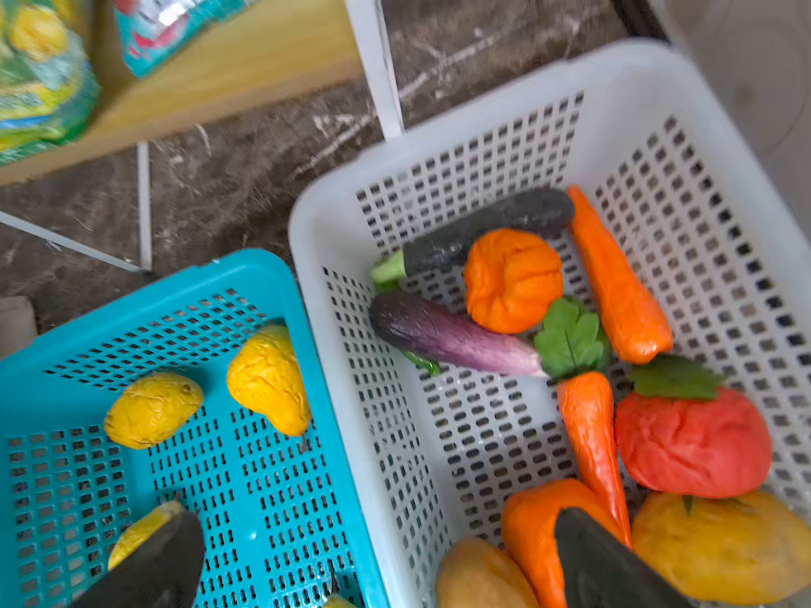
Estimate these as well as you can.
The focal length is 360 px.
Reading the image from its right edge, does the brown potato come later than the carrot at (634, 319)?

Yes

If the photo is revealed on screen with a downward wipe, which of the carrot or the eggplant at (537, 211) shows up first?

The eggplant

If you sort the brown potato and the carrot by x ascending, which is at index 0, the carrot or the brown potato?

The brown potato

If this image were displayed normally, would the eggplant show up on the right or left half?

Right

